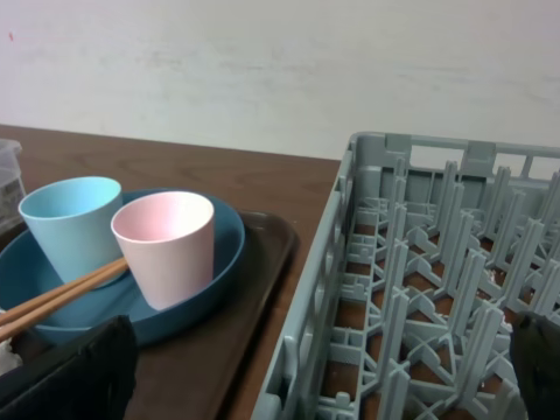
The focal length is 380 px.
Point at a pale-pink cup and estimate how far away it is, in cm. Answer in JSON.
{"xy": [163, 223], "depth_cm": 32.4}
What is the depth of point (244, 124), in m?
0.635
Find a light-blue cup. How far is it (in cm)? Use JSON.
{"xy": [83, 239], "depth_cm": 29.9}
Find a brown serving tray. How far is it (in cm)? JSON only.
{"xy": [187, 365], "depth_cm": 28.3}
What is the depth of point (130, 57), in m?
0.625
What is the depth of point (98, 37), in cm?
62.1
